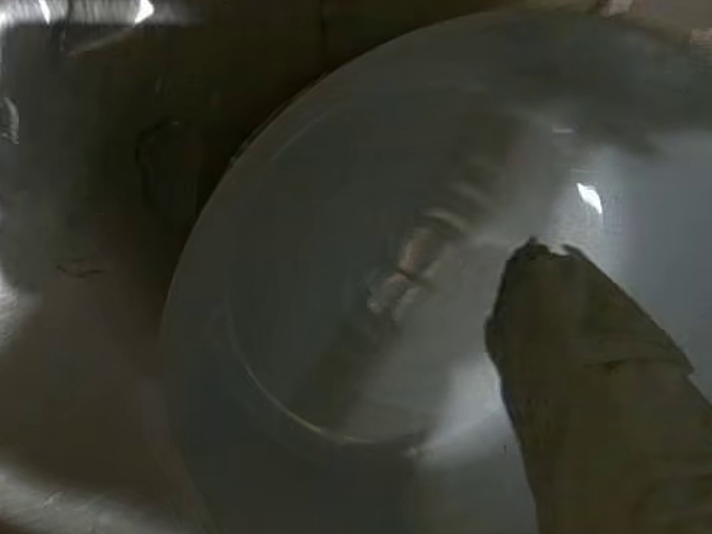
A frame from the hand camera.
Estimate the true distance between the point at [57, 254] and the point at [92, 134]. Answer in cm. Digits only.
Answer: 2.7
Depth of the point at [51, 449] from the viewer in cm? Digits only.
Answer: 20.2
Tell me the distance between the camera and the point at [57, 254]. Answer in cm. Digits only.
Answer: 19.2
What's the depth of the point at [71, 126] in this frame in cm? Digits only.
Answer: 18.7
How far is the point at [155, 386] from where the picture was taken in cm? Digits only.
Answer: 20.6
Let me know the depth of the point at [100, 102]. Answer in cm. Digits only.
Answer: 18.7
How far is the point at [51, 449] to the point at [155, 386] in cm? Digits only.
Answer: 2.8
